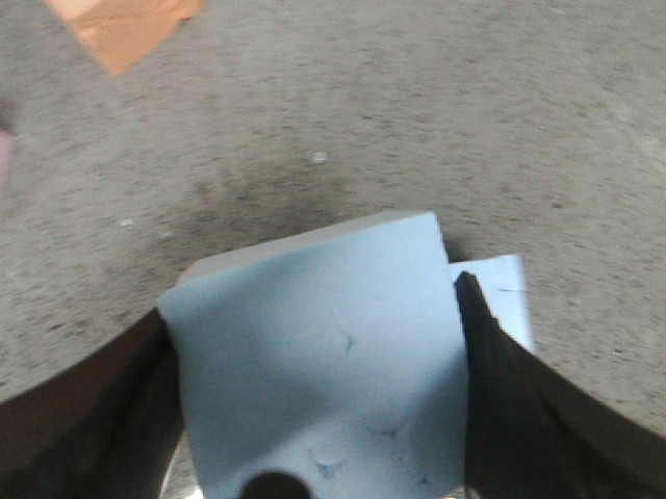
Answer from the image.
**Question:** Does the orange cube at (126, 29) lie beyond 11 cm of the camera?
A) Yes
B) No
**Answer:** A) Yes

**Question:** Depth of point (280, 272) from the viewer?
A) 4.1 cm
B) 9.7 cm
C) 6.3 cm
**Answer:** B) 9.7 cm

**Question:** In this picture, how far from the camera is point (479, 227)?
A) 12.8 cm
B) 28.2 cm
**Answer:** B) 28.2 cm

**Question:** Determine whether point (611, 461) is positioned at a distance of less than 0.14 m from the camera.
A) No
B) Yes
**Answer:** B) Yes

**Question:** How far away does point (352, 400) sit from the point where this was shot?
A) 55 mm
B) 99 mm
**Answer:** B) 99 mm

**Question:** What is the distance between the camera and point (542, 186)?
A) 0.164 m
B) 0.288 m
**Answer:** B) 0.288 m

